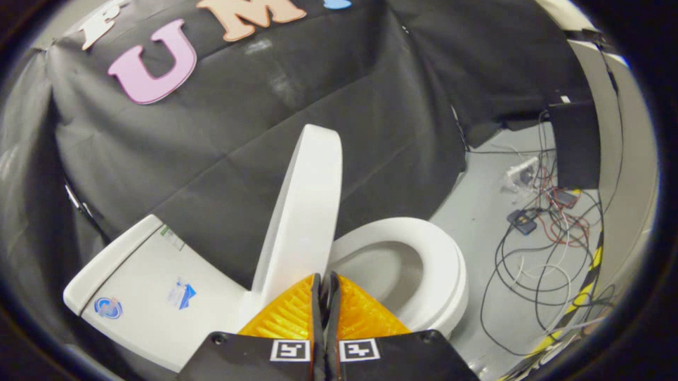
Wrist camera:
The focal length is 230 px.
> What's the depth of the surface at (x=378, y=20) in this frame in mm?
From the look of it, the surface at (x=378, y=20) is 759 millimetres from the camera.
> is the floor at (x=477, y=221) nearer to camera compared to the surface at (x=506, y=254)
No
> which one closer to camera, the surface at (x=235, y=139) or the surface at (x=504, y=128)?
Measured from the camera, the closer of the surface at (x=235, y=139) and the surface at (x=504, y=128) is the surface at (x=235, y=139).
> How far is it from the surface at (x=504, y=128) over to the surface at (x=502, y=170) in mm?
A straight line from the surface at (x=504, y=128) to the surface at (x=502, y=170) would be 439 millimetres long.
